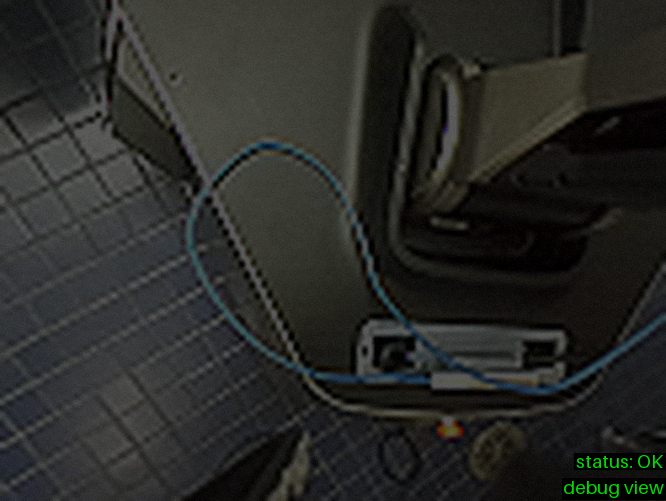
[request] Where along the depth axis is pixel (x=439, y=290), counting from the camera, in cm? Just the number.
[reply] 43.8
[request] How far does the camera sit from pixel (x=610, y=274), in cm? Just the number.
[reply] 49.7
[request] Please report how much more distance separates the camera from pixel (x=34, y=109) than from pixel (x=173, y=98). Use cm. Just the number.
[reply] 24.4
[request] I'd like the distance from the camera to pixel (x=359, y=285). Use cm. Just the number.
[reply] 41.2
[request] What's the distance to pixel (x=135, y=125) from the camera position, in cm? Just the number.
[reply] 42.6
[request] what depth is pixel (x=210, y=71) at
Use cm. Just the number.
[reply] 38.3
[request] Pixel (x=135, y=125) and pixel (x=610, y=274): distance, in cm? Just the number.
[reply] 49.3
